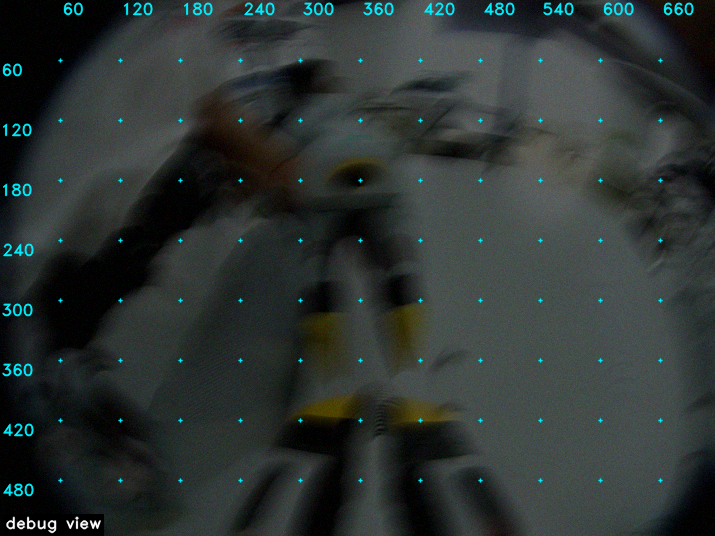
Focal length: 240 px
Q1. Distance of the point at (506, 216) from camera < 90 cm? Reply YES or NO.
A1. YES

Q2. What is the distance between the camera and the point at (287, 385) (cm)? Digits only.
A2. 32.8

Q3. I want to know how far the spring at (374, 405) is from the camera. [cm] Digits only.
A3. 10.2

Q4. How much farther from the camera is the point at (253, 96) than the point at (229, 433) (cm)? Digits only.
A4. 110.1

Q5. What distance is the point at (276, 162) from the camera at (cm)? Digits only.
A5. 22.6

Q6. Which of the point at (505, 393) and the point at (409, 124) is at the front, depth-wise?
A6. point at (505, 393)

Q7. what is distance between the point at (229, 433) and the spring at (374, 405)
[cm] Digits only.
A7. 25.1

